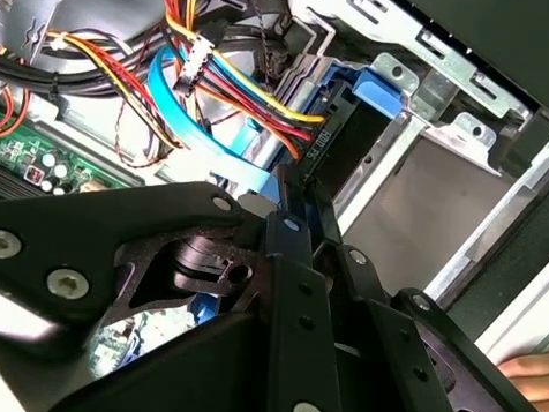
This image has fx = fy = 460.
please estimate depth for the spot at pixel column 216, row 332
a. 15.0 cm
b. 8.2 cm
b.
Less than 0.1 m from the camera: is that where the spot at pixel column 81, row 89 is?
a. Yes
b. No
b.
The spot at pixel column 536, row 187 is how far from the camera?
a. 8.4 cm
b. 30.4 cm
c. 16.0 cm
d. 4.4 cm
c.
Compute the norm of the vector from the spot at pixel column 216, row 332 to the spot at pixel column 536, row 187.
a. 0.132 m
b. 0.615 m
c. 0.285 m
a.
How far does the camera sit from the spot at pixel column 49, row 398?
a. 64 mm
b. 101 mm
a.
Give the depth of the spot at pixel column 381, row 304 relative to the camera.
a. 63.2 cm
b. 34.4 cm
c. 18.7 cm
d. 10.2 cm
d.
